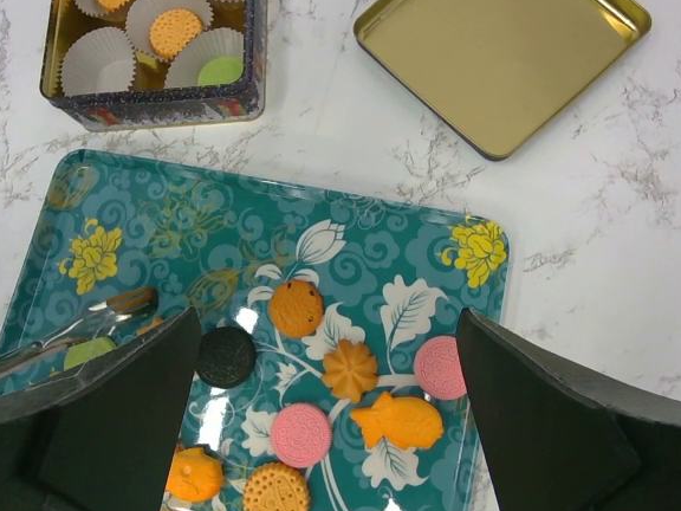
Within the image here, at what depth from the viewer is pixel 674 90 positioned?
36.3 centimetres

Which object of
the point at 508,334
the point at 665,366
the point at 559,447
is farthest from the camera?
the point at 665,366

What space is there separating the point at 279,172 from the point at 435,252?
0.14 meters

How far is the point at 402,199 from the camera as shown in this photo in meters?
0.37

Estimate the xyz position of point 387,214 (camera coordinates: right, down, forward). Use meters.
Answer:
(0.036, -0.032, 0.362)

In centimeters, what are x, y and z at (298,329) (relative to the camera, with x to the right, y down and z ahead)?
(-3.1, 5.5, 34.3)

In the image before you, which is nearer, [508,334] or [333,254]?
[508,334]

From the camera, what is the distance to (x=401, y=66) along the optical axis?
1.274 ft

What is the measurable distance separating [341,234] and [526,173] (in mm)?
152

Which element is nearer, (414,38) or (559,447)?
(559,447)

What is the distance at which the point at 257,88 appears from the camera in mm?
372

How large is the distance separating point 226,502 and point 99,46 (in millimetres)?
390

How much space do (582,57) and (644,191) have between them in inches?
4.69

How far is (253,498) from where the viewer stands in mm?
319

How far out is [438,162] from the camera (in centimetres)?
37.1

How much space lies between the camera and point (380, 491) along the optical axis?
1.059 feet

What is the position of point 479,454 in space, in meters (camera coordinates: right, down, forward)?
(0.096, 0.138, 0.320)

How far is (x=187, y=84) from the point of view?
386mm

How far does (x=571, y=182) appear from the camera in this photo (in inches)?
14.04

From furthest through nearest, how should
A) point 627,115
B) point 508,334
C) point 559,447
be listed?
point 627,115 > point 508,334 > point 559,447

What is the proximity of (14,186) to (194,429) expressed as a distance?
0.27m

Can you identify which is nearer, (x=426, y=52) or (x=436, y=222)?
(x=436, y=222)

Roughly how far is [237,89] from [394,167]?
13.6 centimetres
